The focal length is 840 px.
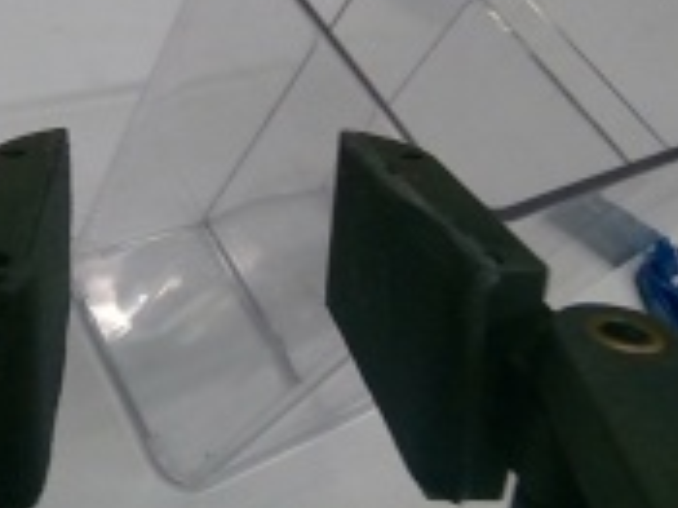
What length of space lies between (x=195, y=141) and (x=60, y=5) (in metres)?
0.121

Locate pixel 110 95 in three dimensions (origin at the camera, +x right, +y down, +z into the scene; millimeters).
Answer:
(-62, -43, 221)

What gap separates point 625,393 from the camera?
0.239ft

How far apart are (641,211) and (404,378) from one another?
77 millimetres

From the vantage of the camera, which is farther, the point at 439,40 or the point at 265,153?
the point at 439,40

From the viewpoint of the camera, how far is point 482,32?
196mm

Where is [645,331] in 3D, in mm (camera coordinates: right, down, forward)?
(26, 7, 82)

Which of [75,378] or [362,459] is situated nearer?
[75,378]

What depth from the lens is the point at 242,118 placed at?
0.415 feet

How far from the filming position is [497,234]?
3.43 inches

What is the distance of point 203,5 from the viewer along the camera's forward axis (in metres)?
0.127

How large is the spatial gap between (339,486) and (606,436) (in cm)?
13.1

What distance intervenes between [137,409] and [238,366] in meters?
0.028

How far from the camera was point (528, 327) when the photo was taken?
8.4 centimetres

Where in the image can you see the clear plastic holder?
(265, 172)

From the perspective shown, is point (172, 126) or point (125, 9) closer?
point (172, 126)

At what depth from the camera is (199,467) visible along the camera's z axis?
177 millimetres

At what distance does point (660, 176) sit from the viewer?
134mm
